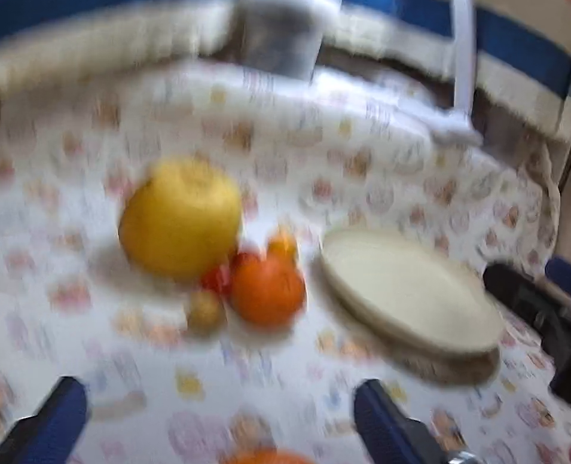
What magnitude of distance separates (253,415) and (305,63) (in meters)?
0.332

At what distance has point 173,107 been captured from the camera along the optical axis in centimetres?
32.8

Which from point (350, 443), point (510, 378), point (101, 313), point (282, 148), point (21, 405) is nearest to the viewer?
point (21, 405)

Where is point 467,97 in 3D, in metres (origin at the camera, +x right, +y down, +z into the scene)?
(0.251, -0.185, 0.429)

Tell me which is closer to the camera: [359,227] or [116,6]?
[116,6]

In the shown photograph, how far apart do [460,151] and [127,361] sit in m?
0.421

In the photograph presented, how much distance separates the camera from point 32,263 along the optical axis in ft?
0.727

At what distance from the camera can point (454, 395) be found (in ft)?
0.764

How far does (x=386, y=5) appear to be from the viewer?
0.355m

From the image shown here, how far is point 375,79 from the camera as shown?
1.546 feet

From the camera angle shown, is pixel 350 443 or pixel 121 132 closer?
pixel 350 443

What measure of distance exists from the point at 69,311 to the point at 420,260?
352 millimetres

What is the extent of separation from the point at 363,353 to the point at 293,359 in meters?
0.056

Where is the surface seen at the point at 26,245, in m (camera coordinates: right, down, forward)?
(-0.203, 0.005, 0.237)

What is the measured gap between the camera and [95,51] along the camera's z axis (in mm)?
257

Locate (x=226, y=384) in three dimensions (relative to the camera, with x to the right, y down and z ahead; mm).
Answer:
(-31, 84, 188)

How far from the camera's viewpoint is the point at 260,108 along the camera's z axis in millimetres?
347

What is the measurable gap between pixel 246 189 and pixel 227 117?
0.262ft

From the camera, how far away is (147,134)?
33.6 centimetres

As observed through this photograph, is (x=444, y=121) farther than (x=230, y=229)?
Yes

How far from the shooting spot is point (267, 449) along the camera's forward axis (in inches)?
6.23

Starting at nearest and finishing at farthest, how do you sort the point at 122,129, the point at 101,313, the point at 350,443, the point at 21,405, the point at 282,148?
the point at 21,405
the point at 350,443
the point at 101,313
the point at 122,129
the point at 282,148

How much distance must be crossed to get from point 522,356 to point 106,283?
0.394 metres
